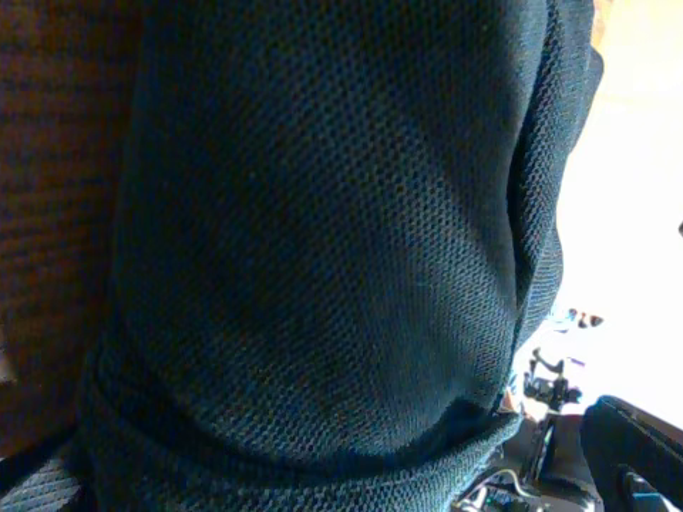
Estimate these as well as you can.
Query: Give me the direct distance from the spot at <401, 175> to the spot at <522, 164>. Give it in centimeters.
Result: 3 centimeters
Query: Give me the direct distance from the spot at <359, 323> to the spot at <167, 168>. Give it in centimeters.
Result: 4 centimeters
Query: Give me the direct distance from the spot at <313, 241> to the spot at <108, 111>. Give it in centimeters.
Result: 4 centimeters
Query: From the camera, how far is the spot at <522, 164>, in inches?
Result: 3 inches
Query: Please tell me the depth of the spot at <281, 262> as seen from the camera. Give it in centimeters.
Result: 7 centimeters
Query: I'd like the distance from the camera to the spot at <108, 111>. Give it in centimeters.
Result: 8 centimeters
